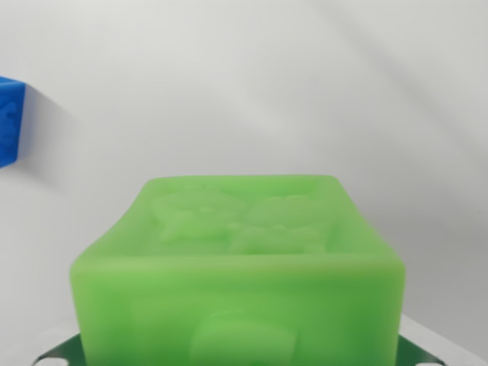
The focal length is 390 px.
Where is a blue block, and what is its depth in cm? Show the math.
Location: (12, 91)
Edges: (12, 80), (12, 162)
Span in the image = 162 - 80 = 82 px
Physical span ≈ 5.3 cm
Distance = focal length · physical span / span in the image = 390 · 5.3 / 82 = 25.2 cm
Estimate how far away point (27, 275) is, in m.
0.28
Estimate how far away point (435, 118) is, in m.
0.25
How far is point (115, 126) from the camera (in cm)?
24.8
